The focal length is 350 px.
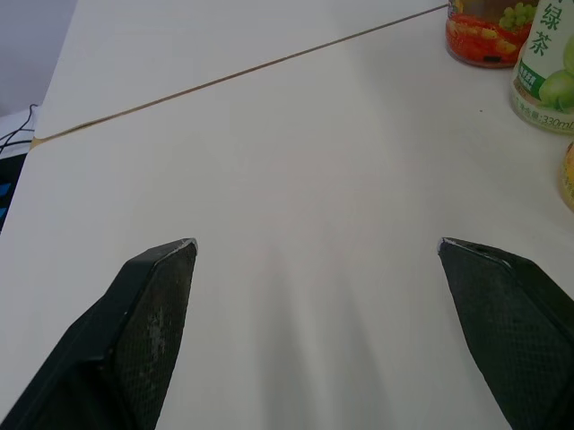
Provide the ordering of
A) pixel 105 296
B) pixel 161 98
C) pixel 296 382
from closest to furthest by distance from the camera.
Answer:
pixel 105 296 → pixel 296 382 → pixel 161 98

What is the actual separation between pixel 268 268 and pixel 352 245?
42 mm

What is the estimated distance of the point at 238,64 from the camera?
0.897 ft

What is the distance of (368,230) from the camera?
0.564 ft

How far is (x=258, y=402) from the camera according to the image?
13.9 cm

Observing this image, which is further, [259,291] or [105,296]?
[259,291]

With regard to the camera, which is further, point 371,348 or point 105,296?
point 371,348

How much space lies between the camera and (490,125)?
0.195 m

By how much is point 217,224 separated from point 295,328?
0.071 m

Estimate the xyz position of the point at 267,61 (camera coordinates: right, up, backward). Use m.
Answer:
(-0.016, 0.118, -0.268)

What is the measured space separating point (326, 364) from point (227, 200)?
102mm

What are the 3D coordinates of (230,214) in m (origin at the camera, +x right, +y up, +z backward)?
(-0.032, 0.001, -0.194)

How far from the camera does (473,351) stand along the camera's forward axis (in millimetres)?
83

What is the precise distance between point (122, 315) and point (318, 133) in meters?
0.176

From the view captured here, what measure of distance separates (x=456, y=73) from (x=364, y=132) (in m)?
0.074

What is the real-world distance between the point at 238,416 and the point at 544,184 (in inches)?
6.90

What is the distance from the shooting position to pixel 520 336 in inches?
2.63

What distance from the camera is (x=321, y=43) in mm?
267

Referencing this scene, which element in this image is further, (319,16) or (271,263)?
(319,16)

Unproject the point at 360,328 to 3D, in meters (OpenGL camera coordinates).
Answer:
(0.030, -0.047, -0.148)

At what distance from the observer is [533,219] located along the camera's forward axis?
0.162 metres

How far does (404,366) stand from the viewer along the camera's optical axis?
0.445 feet

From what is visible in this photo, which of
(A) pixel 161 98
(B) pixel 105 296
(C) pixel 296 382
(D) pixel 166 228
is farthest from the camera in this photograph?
(A) pixel 161 98
